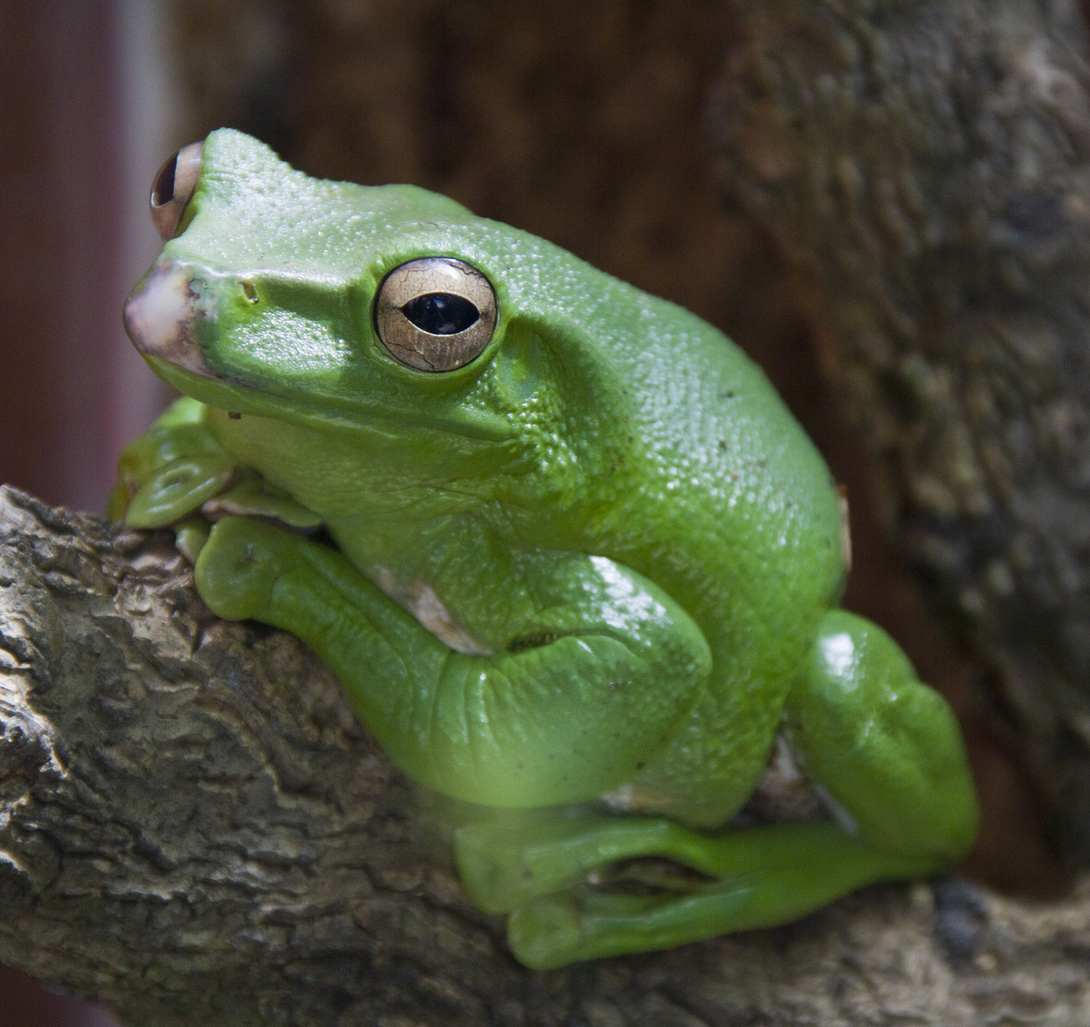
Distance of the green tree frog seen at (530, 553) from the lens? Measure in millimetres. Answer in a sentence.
The camera sees the green tree frog seen at (530, 553) at a depth of 140 mm.
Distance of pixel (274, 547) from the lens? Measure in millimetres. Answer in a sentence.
The camera sees pixel (274, 547) at a depth of 136 mm.
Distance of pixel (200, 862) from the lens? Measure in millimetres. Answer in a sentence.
The camera sees pixel (200, 862) at a depth of 134 mm.
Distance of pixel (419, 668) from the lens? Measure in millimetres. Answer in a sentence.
The camera sees pixel (419, 668) at a depth of 137 mm.
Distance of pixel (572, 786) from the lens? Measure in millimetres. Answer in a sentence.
The camera sees pixel (572, 786) at a depth of 138 mm.
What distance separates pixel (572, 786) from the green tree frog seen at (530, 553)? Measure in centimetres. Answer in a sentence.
The estimated distance from the green tree frog seen at (530, 553) to pixel (572, 786) is 2.0 cm.
